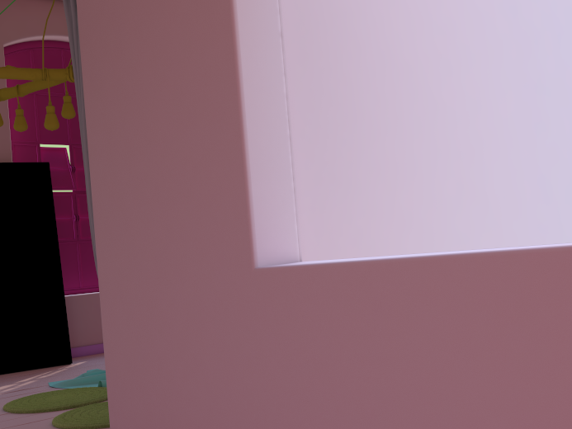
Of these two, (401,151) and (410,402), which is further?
(401,151)

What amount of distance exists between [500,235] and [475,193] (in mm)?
307

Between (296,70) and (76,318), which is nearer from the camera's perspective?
(296,70)

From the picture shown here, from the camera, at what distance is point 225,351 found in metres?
3.04

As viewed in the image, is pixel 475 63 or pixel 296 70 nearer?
pixel 296 70

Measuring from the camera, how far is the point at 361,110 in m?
3.43

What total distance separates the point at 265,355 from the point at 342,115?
118 centimetres

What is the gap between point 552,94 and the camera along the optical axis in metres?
4.50

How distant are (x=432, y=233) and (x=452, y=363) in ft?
5.28

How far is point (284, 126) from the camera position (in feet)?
9.95

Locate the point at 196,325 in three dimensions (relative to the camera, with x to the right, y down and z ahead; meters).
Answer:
(-0.39, 0.48, 3.21)

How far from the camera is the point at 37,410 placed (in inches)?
207

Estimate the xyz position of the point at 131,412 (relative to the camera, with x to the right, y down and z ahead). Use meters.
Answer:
(-0.78, 1.00, 3.72)

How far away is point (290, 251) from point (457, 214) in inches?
47.9

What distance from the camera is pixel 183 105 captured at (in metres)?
3.24

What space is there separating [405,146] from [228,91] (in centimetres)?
105

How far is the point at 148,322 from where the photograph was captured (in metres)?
3.55

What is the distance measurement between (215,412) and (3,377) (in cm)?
491

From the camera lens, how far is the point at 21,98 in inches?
340

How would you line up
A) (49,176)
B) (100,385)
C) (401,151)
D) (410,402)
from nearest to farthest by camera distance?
(410,402) → (401,151) → (100,385) → (49,176)

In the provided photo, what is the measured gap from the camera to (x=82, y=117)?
13.4 ft

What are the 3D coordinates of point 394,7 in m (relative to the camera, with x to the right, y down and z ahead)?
(0.54, -1.03, 3.64)

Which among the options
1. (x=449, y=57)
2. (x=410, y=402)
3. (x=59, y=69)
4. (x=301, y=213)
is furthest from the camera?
(x=59, y=69)
